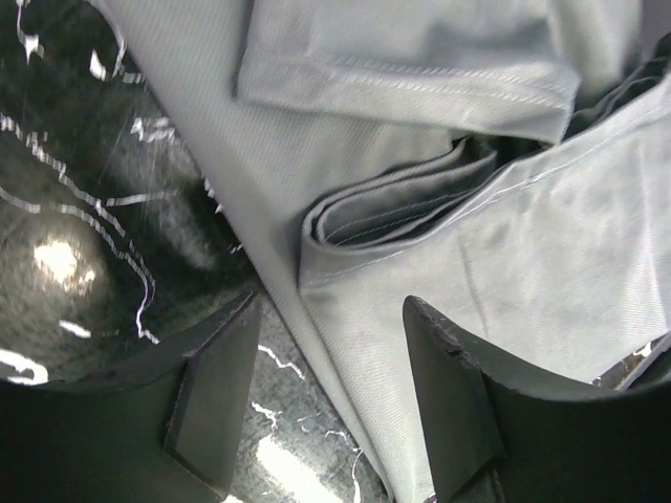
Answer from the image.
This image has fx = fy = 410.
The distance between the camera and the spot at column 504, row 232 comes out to 19.5 centimetres.
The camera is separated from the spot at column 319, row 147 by 15.9 centimetres.
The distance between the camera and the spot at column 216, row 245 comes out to 15.2 centimetres.
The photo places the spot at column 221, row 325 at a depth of 10.9 centimetres.
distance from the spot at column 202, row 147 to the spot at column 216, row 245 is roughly 3.6 centimetres
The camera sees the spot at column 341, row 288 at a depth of 17.4 centimetres.
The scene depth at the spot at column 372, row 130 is 15.8 centimetres.
